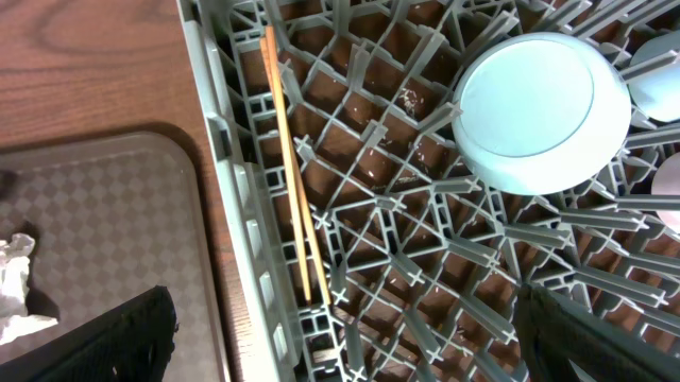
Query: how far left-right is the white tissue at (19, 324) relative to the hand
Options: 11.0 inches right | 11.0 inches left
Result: 11.0 inches left
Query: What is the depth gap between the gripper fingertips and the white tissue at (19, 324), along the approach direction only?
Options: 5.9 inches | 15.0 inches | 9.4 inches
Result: 5.9 inches
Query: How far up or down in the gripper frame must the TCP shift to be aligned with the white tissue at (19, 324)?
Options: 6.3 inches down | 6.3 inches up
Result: 6.3 inches down
